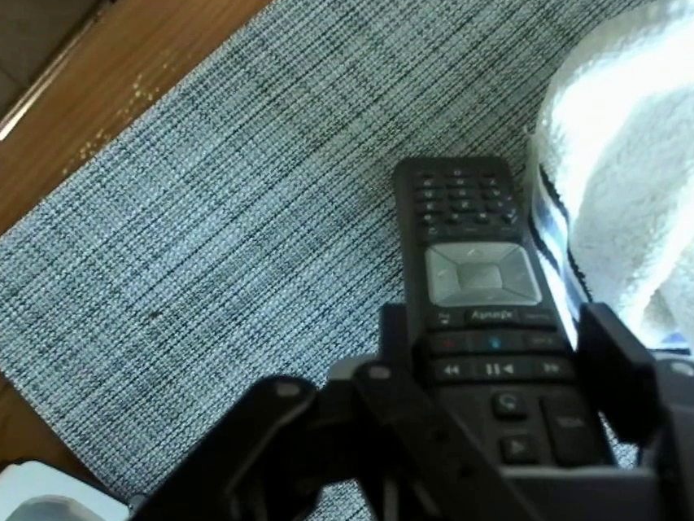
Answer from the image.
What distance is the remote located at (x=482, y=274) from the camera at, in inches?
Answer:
It's roughly 6.8 in from the lens.
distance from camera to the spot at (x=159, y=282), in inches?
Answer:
It's roughly 11.4 in from the lens.
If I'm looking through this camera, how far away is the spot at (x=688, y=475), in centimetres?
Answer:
That's 8.3 cm.
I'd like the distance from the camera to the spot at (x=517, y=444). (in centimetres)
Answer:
The depth is 12.5 cm.
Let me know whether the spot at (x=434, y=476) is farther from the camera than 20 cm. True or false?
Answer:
false
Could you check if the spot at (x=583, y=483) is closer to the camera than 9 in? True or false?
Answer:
true
